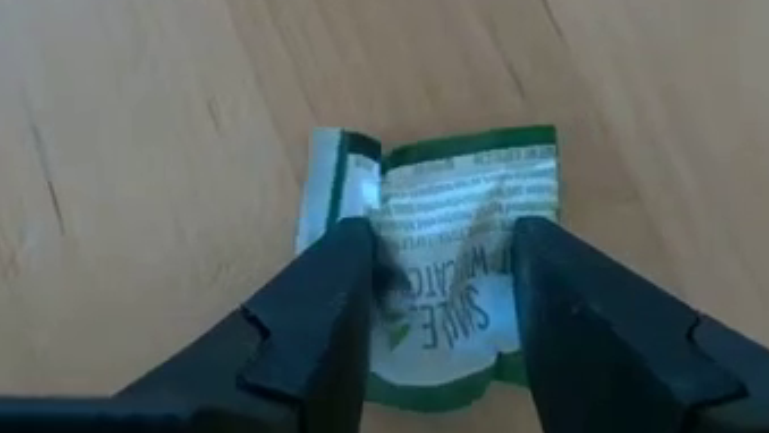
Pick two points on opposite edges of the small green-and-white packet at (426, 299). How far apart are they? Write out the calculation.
True size ~ 3.5 cm
Edge pixels: (426, 141), (426, 411)
Size in the image = 411 - 141 = 270 px
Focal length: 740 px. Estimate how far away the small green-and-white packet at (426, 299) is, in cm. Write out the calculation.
Depth = focal length * true size / size in the image = 740 * 3.5 / 270 = 9.6 cm
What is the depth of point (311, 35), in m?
0.10
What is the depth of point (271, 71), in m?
0.10
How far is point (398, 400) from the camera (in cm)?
9.6
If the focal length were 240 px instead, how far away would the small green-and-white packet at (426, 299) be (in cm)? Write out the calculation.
Depth = focal length * true size / size in the image = 240 * 3.5 / 270 = 3.1 cm
